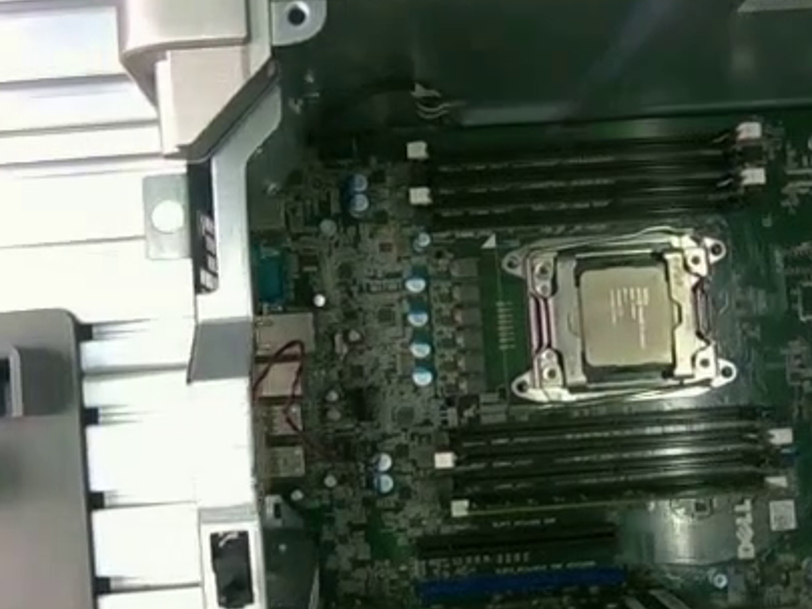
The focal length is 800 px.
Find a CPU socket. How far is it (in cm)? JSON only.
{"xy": [618, 317], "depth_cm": 35.3}
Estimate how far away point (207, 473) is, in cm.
20.5
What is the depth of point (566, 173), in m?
0.36
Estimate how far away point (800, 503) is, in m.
0.36
